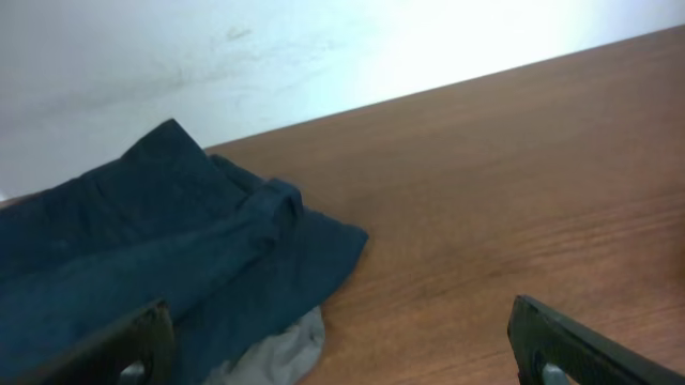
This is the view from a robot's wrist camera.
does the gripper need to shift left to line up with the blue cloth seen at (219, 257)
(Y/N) Y
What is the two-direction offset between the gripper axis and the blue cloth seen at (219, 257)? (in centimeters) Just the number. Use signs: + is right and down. [-8.6, 7.4]
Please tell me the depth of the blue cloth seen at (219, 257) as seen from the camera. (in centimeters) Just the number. 24.1
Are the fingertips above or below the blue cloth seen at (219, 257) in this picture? below
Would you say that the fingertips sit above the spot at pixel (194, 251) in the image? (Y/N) N
